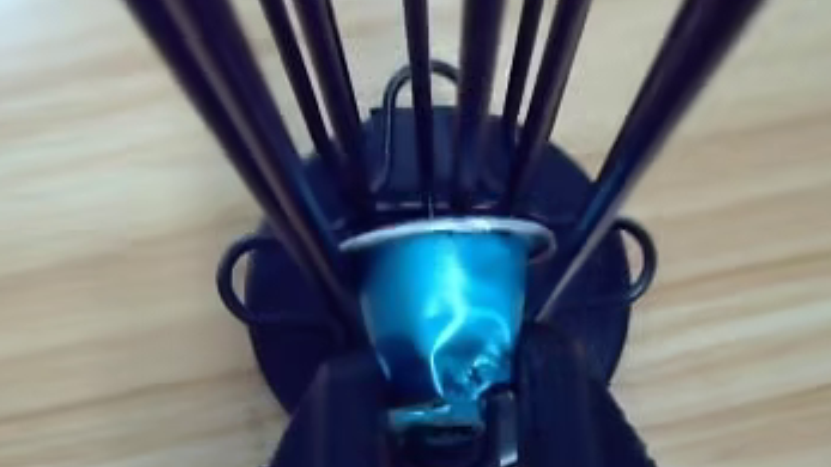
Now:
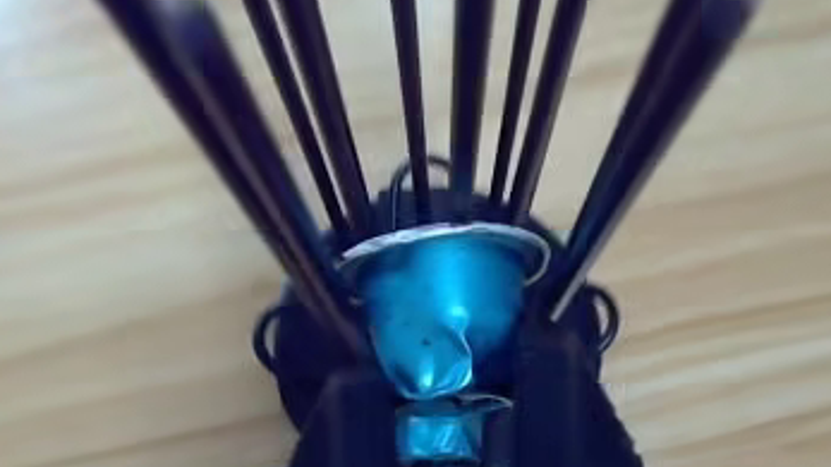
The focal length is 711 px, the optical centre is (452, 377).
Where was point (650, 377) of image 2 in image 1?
[688, 330]
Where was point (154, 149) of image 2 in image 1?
[112, 56]
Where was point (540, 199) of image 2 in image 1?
[562, 125]
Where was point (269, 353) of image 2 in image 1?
[237, 296]
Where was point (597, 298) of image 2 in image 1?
[628, 237]
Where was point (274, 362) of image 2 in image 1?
[243, 308]
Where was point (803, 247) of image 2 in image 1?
out of view
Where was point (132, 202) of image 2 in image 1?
[83, 118]
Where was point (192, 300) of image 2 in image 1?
[152, 234]
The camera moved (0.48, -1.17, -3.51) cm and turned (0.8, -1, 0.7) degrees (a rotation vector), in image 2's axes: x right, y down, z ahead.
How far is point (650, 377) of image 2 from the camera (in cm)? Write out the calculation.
Match in image 1: (688, 330)
Lens distortion: small
With the camera's turn undone = (688, 330) rotated by (-0.8, 1, -0.7) degrees = (701, 337)
Disparity in x = 701 - 650 = 51 px
Pixels from centre = 701 - 452 = 249 px
Depth = (focal length · move right - pixels from centre · move ahead) / disparity = (711 · 0.48 - 249 · (-3.51)) / 51 = (341.28 - (-873.99)) / 51 = 1215.27 / 51 = 23.8 cm
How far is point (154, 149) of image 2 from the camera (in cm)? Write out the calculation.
Match in image 1: (112, 56)
Lens distortion: small
With the camera's turn undone = (112, 56) rotated by (-0.8, 1, -0.7) degrees = (125, 74)
Disparity in y = 74 - 149 = -75 px
Pixels from centre = 74 - 377 = -303 px
Depth = (focal length · move down - pixels from centre · move ahead) / disparity = (711 · (-1.17) - (-303) · (-3.51)) / (-75) = (-831.87 - 1063.53) / (-75) = -1895.4 / (-75) = 25.3 cm
